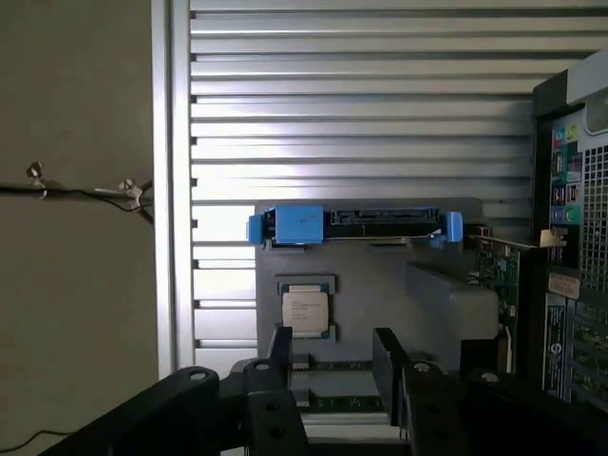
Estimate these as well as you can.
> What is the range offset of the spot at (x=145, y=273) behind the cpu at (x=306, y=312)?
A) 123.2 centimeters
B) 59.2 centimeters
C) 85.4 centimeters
C
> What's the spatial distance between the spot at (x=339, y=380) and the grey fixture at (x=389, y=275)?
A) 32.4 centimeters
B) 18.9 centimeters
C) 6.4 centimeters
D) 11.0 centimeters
D
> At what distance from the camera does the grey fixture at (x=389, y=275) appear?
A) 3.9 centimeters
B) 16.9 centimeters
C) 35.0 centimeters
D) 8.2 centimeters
C
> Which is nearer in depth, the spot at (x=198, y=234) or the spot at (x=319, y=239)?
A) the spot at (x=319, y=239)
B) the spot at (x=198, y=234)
A
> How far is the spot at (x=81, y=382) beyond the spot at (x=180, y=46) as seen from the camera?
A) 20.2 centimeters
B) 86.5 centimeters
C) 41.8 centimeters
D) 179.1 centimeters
B
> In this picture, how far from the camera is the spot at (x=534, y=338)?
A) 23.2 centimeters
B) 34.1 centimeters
B
